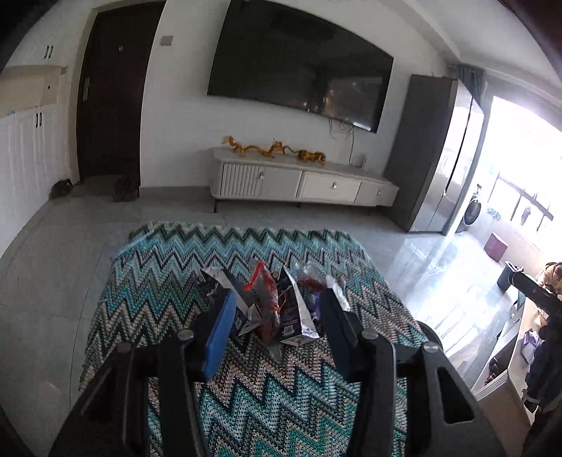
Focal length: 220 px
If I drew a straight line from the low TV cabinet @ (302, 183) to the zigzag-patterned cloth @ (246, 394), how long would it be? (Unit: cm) 153.4 cm or so.
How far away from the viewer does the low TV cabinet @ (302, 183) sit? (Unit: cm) I'd estimate 161.1 cm.
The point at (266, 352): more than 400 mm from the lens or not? no
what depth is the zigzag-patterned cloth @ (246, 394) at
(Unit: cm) It's about 22.2 cm away.
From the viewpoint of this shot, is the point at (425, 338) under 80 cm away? yes
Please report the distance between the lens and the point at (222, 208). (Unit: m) Estimated at 1.544 m.
